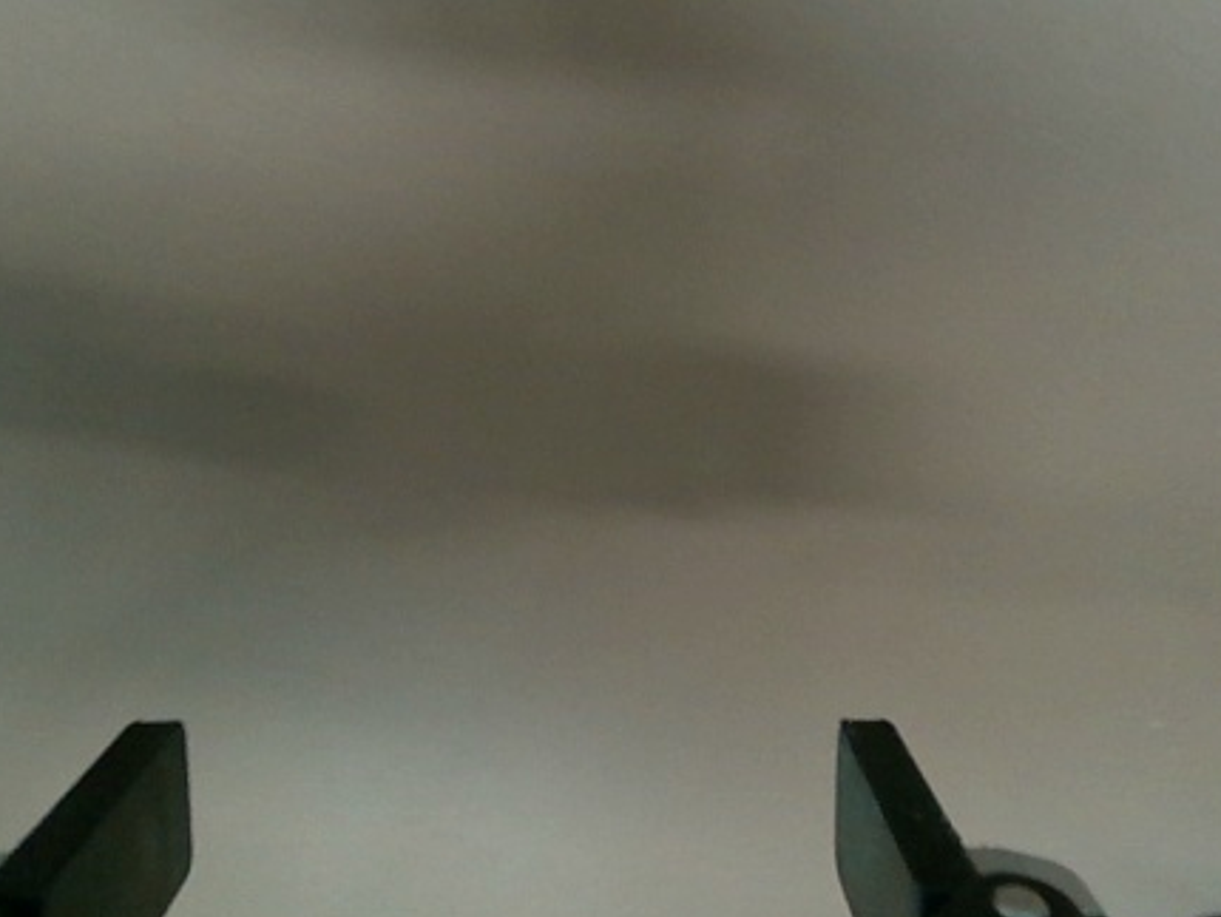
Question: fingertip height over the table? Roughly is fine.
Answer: 3 inches.

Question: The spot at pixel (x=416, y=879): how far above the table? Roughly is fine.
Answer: 0 inches.

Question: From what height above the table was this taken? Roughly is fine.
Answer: 8 inches.

